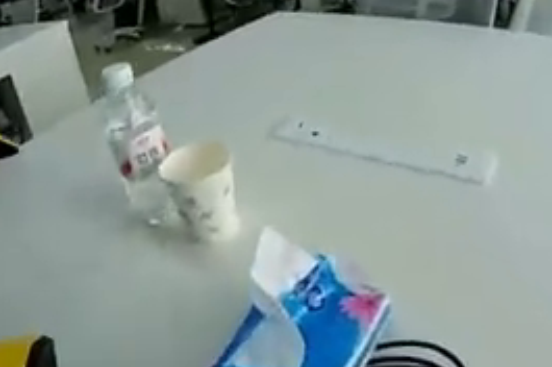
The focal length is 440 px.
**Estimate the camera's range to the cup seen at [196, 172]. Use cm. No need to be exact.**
43

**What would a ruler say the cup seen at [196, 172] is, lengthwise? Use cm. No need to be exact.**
10

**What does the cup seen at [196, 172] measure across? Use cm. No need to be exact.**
6

